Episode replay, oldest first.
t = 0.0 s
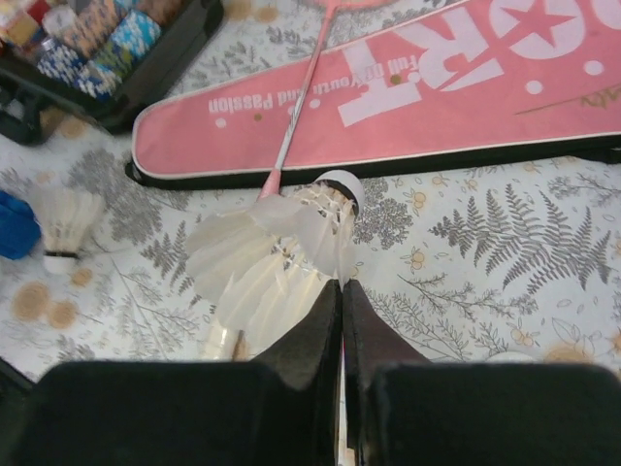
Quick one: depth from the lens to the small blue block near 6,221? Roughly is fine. Looks like 43 centimetres.
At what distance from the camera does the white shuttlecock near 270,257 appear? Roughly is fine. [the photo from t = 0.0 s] Roughly 17 centimetres.
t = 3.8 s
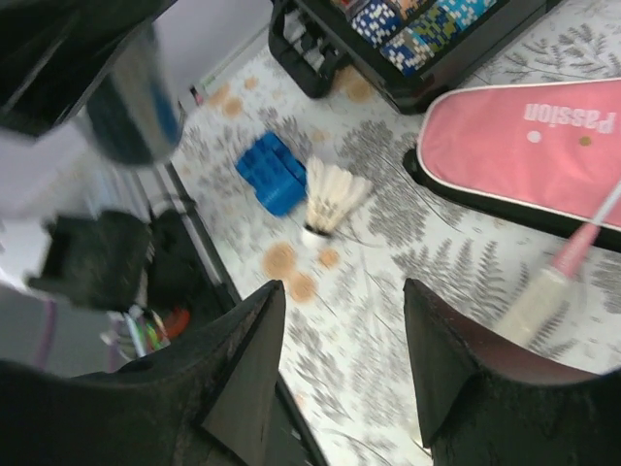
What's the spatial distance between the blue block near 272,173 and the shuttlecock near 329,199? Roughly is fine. That's roughly 7 centimetres.
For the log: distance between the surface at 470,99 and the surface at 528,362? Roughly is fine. Best guess: 34 centimetres.
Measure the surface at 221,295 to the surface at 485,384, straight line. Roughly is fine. They're about 41 centimetres apart.
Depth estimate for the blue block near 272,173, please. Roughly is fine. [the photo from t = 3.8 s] Approximately 42 centimetres.
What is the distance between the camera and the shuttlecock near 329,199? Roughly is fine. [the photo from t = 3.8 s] Around 38 centimetres.
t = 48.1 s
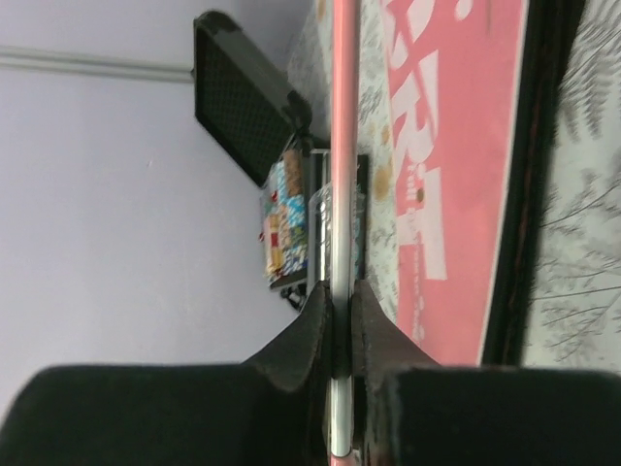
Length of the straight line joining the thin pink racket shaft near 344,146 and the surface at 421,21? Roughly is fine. 28 centimetres
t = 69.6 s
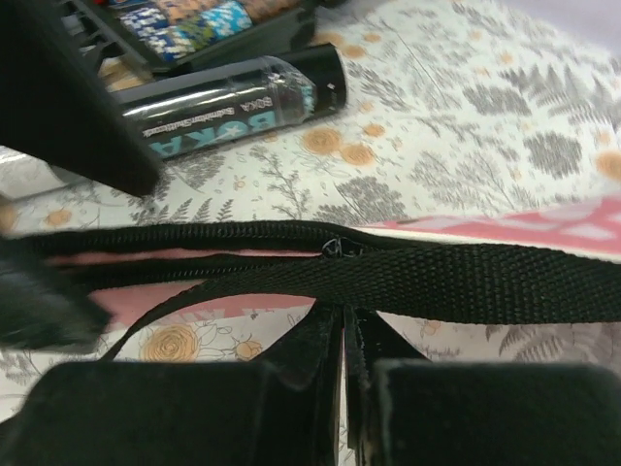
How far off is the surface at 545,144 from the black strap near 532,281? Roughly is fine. That's roughly 37 centimetres.
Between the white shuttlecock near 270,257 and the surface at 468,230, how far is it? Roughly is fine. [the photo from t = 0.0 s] Roughly 26 centimetres.
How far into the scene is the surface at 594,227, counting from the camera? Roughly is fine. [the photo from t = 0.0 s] Looks like 35 centimetres.
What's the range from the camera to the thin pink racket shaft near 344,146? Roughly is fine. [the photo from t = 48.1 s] Estimated at 11 centimetres.
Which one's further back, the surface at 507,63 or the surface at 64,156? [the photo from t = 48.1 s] My answer is the surface at 64,156.
